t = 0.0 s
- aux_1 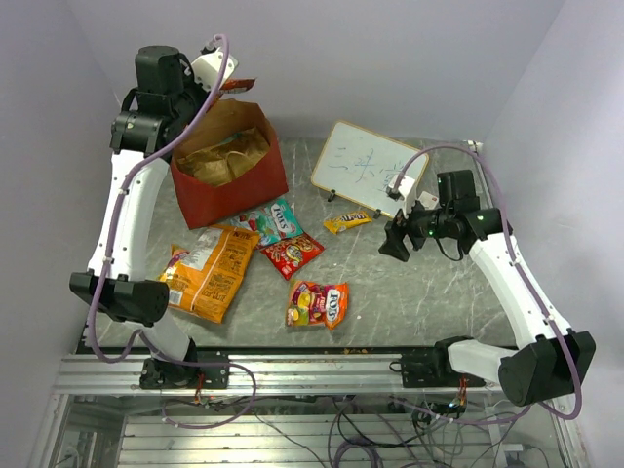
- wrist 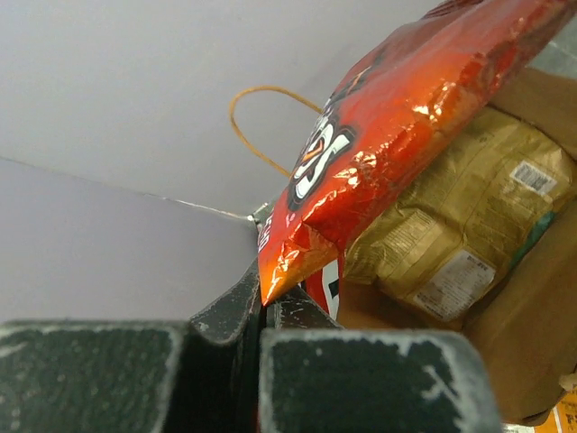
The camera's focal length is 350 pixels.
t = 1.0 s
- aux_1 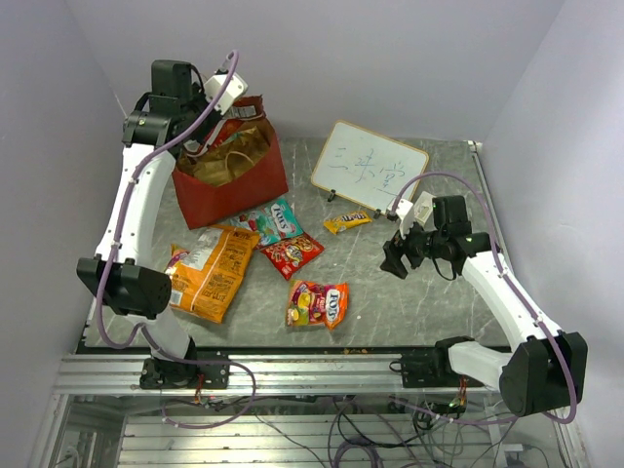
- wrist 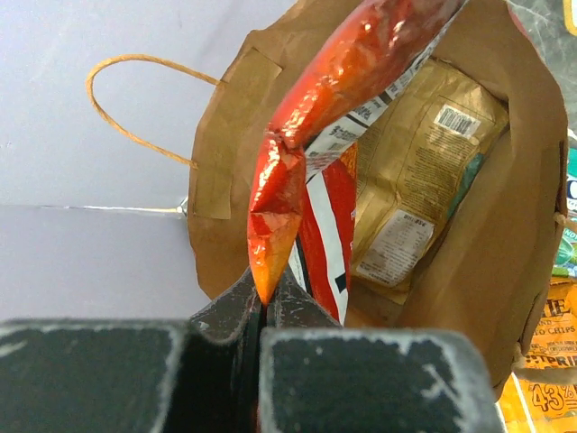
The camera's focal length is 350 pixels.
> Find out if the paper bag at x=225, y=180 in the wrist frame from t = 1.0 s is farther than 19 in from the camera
Nope.
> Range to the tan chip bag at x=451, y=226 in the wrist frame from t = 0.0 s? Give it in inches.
Roughly 16.6 in from the viewpoint.
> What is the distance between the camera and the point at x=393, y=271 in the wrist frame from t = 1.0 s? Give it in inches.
Depth: 16.6 in.
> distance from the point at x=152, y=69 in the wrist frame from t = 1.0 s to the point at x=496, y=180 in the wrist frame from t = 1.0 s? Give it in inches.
Approximately 15.6 in.
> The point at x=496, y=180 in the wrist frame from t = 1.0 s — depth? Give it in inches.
Looks like 13.8 in.
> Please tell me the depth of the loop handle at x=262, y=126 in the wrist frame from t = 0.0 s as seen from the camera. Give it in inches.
Roughly 21.2 in.
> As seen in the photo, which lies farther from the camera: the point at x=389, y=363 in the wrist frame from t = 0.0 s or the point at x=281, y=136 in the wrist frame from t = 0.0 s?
It's the point at x=281, y=136 in the wrist frame from t = 0.0 s.
